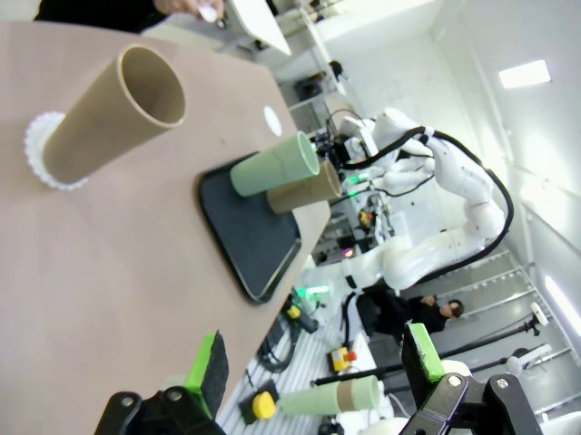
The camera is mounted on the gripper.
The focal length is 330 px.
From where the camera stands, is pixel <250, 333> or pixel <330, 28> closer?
pixel <250, 333>

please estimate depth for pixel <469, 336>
about 3572mm

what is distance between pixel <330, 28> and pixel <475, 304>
about 3960mm

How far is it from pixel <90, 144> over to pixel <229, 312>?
about 340mm

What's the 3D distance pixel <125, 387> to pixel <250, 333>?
about 265mm

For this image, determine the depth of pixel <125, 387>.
about 295mm

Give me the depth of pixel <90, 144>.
about 255mm

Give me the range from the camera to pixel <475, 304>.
about 3938mm

